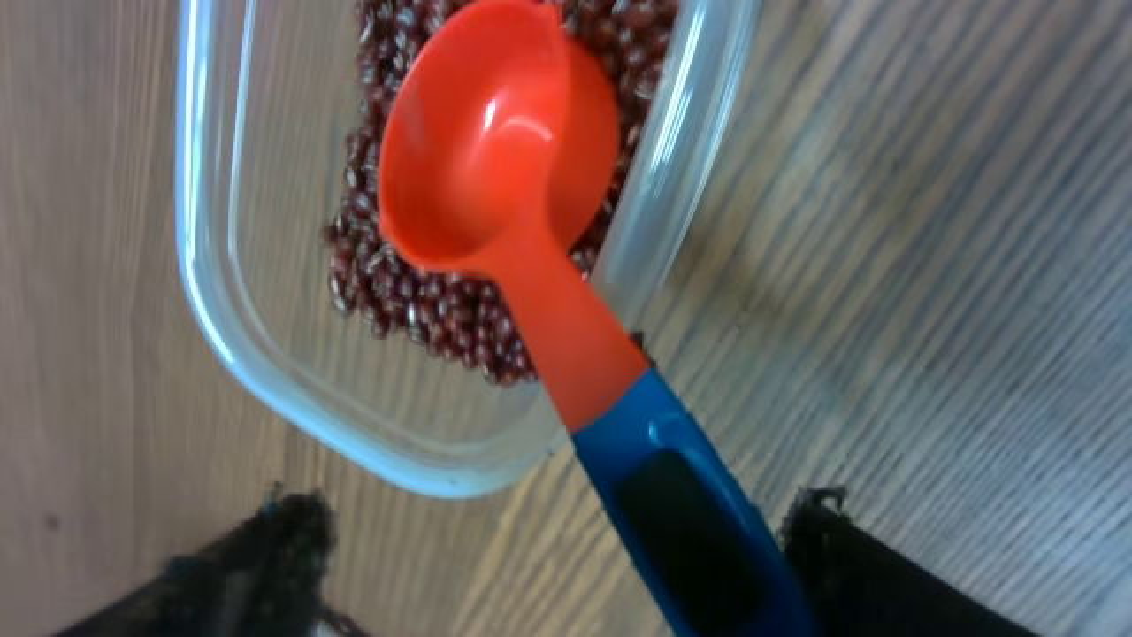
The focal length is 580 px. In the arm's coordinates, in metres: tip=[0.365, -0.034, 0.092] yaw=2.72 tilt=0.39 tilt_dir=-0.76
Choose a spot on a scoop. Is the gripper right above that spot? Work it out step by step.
Scoop: at (497, 161)
Going straight down, the gripper lands at: (676, 335)
Gap right in the picture ≈ -0.043 m
Gap up in the picture ≈ 0.054 m
Picture right, in the arm's axes = (cos(yaw), sin(yaw)) = (cos(2.72), sin(2.72)) = (-0.912, 0.409)
Picture up, in the arm's axes = (-sin(yaw), cos(yaw)) = (-0.409, -0.912)
Move = gap right · picture right + gap up · picture up = -0.043 · (-0.912, 0.409) + 0.054 · (-0.409, -0.912) = (0.017, -0.067) m
New position = tip + move = (0.365, -0.034) + (0.017, -0.067) = (0.382, -0.101) m
Length of the move = √(0.017² + (-0.067)²) = 0.069 m
Lined up (within 0.02 m)? 0.069 ≥ 0.02, so no
